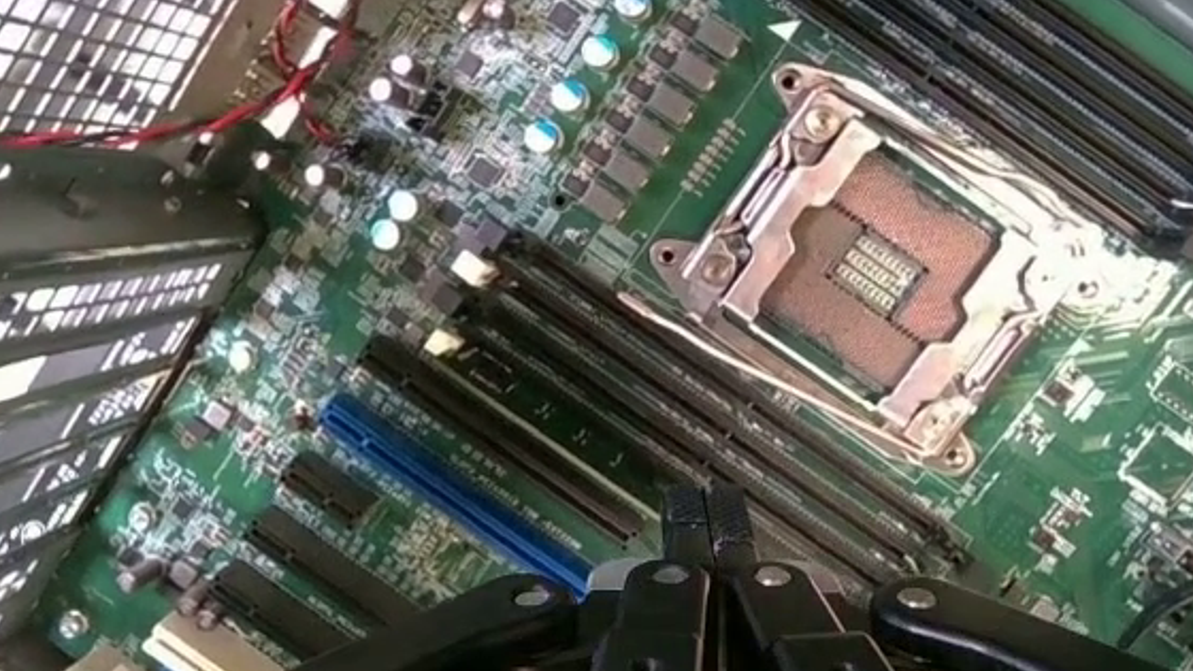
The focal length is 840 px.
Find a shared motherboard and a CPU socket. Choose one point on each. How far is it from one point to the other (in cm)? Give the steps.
Shared motherboard: pixel (748, 167), depth ≈ 22.0 cm
CPU socket: pixel (885, 263), depth ≈ 21.8 cm
Difference across the image ≈ 4.3 cm
Depth difference = 22.0 - 21.8 = 0.2 cm
Total distance = sqrt(difference across the image^2 + depth difference^2) = sqrt(4.3^2 + 0.2^2) = 4.3 cm
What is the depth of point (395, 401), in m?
0.235
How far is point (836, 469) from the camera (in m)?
0.220
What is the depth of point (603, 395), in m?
0.226
